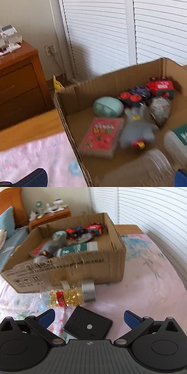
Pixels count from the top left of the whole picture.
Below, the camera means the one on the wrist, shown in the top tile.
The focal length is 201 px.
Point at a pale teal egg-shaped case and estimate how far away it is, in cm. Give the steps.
Pixel: (108, 107)
Endpoints: (92, 107), (123, 107)
Apparent size = 123 - 92 = 31 px
Physical size ≈ 5.1 cm
Distance = focal length · physical size / apparent size = 201 · 5.1 / 31 = 33.1 cm
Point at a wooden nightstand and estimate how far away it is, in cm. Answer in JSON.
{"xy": [4, 86], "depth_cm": 89.4}
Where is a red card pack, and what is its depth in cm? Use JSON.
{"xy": [101, 137], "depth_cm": 28.5}
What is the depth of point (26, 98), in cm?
101.1
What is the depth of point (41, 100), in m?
1.075
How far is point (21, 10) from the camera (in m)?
1.054
